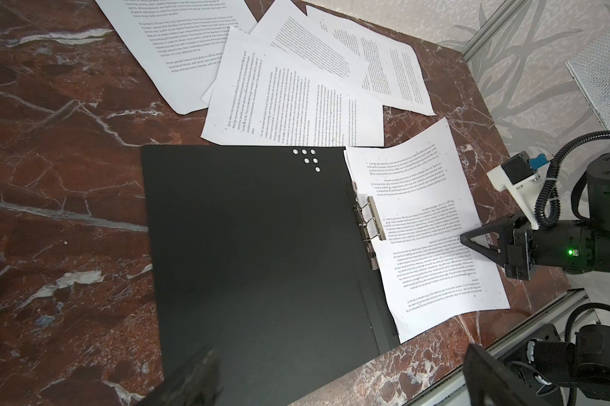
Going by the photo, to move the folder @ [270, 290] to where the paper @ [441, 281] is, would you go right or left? right
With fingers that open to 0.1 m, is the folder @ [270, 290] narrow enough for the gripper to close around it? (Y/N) N
